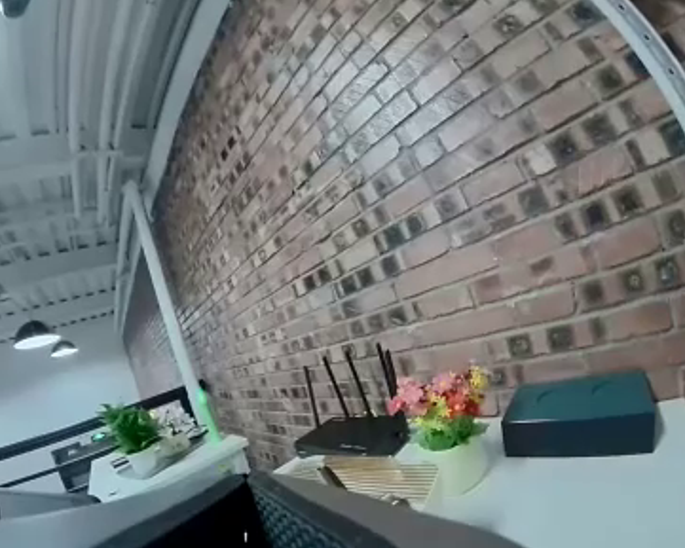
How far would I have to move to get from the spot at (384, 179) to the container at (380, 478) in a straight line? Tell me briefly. About 0.61 metres apart.
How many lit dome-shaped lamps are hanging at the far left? There are two lit dome-shaped lamps hanging there.
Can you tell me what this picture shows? It's a tilted view of an indoor space with a large brick wall, beside which are white surfaces holding potted plants, a black device with antennas and a dark box.
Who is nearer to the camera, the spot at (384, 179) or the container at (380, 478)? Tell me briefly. Going with the container at (380, 478).
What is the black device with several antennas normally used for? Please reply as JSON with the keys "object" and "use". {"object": "wireless router", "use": "providing Wi-Fi and connecting devices to a network or the internet"}
